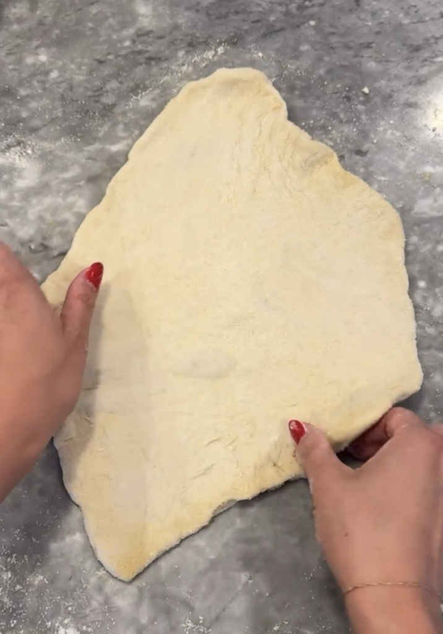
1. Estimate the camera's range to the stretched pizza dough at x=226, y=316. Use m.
about 0.611 m
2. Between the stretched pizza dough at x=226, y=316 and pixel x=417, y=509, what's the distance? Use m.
about 0.176 m
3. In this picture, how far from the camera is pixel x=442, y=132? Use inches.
about 27.3 in
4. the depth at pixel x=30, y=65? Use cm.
about 69.8 cm
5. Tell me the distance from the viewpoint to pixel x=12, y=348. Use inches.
about 21.3 in
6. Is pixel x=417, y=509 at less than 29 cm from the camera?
no
